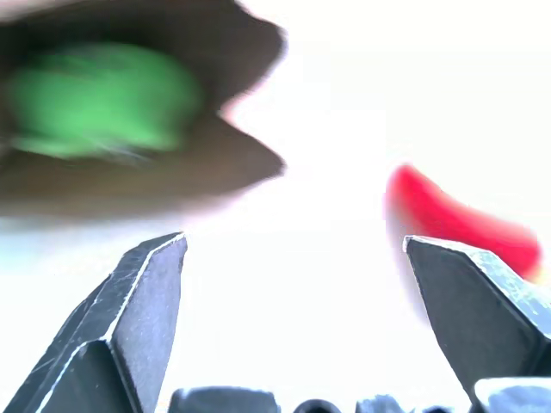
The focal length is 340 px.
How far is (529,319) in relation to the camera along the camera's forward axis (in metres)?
0.058

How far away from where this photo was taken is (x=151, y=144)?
0.535 feet

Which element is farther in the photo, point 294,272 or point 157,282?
point 294,272

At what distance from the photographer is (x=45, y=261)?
0.156 m

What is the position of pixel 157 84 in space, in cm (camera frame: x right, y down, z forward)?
(-5.5, -5.9, 16.3)

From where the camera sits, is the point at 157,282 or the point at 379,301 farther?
the point at 379,301

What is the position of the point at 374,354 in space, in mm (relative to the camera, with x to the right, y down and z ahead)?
(43, 62, 142)

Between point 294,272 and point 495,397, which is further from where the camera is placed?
point 294,272

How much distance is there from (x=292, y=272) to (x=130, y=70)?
4.73 inches

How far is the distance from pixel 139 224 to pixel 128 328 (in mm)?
113

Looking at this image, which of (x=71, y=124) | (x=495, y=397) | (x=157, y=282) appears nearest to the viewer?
(x=495, y=397)

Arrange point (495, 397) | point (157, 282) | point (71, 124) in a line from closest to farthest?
point (495, 397), point (157, 282), point (71, 124)

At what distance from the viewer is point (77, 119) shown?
150 mm

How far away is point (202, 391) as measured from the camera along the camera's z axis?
0.055 meters

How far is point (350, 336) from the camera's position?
0.479ft

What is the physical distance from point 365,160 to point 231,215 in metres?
0.084

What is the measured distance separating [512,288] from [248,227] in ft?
0.396

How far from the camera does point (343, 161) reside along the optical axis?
0.637ft

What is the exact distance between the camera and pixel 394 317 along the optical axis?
15.1 centimetres

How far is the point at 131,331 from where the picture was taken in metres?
0.063

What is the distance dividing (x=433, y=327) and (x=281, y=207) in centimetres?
10.0

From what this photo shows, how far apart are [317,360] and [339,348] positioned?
1.1 cm

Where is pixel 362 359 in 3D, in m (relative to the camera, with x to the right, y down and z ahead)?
(0.038, 0.064, 0.141)
